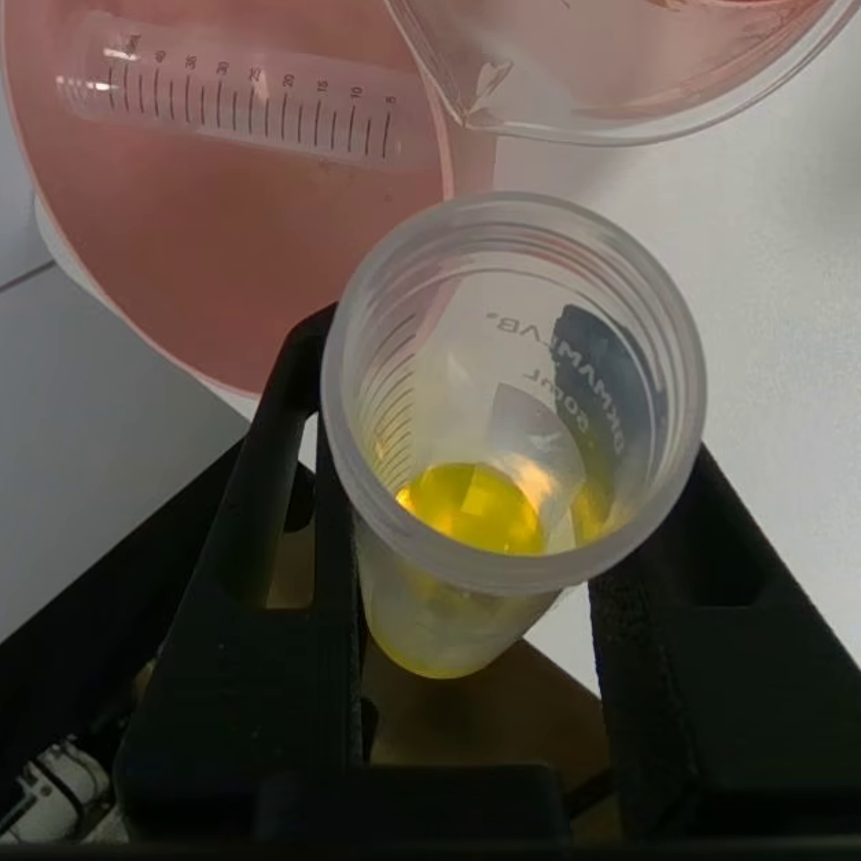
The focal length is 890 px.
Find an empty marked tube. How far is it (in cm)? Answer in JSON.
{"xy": [242, 106], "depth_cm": 24.7}
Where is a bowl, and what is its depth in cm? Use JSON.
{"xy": [202, 192], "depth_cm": 29.9}
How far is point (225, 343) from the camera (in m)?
0.280
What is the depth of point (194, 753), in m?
0.067
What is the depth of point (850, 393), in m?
0.248
